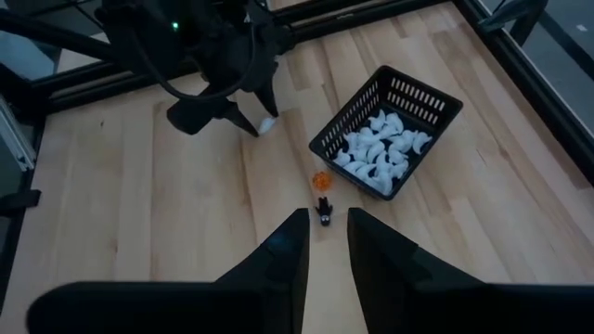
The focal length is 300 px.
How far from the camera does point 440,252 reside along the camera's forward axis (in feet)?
1.080

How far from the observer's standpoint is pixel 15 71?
0.467m

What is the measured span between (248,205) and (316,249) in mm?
104

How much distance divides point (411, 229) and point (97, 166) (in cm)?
45.1

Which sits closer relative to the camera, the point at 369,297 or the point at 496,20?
the point at 369,297

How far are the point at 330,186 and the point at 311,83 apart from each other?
17.6cm

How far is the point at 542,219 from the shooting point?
330 mm

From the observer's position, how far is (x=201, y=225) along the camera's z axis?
383 mm

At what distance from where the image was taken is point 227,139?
1.442 feet

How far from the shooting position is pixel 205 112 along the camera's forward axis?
35.1 cm

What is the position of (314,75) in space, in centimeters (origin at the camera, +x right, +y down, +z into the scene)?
(2.2, -14.4, 47.1)

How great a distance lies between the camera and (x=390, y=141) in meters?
0.395

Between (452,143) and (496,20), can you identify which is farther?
(496,20)

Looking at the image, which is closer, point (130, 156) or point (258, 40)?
point (258, 40)

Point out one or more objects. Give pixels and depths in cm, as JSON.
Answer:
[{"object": "black trinket", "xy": [324, 209], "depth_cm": 36.4}, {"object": "orange trinket", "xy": [321, 179], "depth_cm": 38.3}]

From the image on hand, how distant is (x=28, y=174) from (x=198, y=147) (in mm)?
276

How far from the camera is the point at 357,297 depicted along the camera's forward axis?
321mm

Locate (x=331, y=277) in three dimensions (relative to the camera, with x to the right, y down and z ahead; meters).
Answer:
(0.035, 0.122, 0.334)
